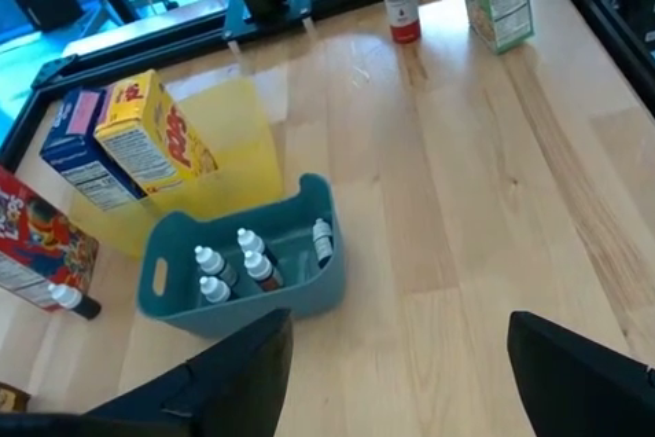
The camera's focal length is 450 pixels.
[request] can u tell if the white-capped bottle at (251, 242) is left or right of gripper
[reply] Left.
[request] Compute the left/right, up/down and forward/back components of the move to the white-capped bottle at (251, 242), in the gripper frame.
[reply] Left 95mm, then down 57mm, then forward 233mm.
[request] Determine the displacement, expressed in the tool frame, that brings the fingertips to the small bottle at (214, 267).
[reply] Left 126mm, then down 78mm, then forward 233mm.
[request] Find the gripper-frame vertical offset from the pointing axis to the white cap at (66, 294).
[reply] Down 108mm.
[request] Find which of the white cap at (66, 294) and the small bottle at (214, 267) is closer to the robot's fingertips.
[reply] The small bottle.
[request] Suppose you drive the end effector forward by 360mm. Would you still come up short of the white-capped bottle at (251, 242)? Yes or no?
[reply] No.
